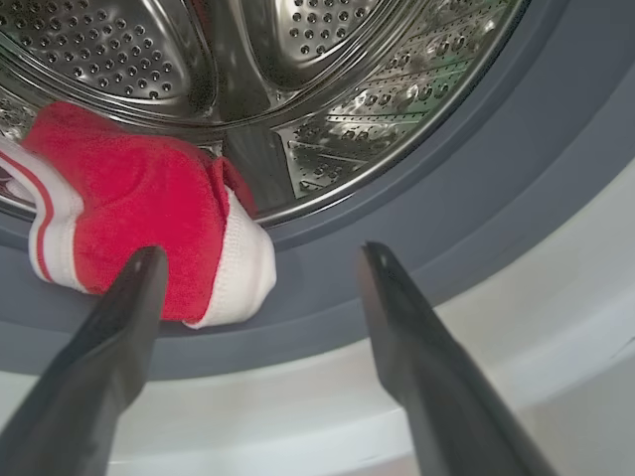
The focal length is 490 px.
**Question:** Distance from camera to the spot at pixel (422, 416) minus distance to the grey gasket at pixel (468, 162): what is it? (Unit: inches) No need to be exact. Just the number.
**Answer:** -5

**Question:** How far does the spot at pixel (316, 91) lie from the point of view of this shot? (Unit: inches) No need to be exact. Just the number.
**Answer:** 21

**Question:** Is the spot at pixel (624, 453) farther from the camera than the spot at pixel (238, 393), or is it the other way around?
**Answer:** spot at pixel (624, 453)

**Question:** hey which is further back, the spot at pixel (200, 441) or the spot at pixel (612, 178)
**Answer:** spot at pixel (200, 441)

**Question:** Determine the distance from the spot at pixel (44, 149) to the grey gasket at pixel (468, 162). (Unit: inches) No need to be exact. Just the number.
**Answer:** 8

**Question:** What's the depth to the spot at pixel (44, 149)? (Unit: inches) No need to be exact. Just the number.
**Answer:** 9

